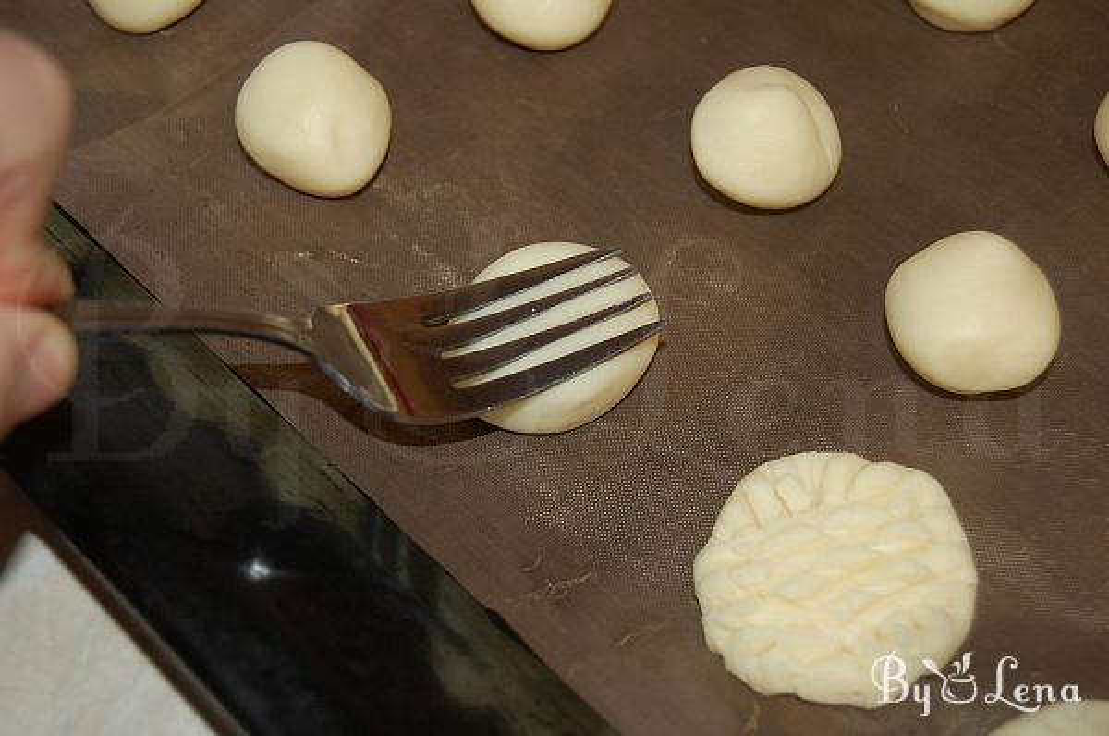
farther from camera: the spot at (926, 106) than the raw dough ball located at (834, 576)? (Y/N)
Y
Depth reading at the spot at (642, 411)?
roughly 42 cm
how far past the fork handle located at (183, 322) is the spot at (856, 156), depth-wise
roughly 10 cm
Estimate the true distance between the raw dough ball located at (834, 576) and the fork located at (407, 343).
roughly 10 cm
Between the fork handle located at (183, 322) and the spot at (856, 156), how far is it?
roughly 18 cm
